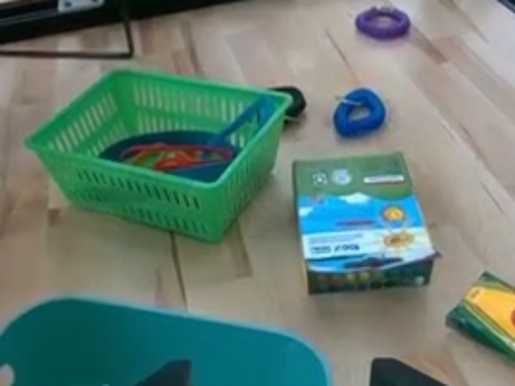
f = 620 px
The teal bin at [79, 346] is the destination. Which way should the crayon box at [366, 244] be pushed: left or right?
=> left
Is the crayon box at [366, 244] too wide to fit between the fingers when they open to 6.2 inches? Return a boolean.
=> False
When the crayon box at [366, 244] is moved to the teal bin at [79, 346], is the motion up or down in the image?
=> down
